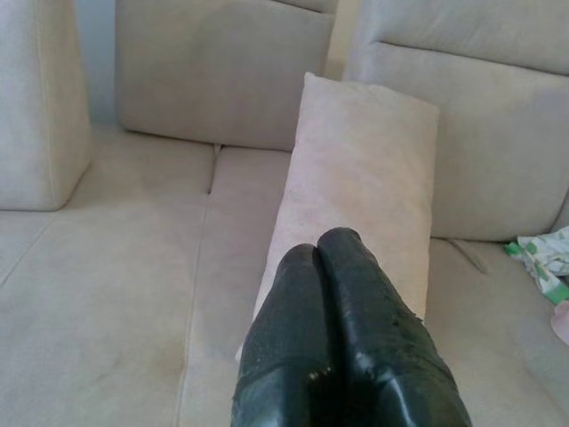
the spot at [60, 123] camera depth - 67.7 cm
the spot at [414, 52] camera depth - 74.5 cm
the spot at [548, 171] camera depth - 84.7 cm
